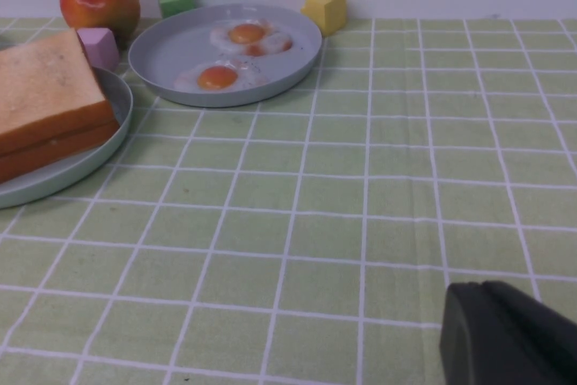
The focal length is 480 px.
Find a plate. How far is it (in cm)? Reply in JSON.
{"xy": [173, 47], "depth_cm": 51.0}
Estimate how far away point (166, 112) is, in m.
0.429
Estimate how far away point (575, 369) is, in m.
0.078
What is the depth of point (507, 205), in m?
0.321
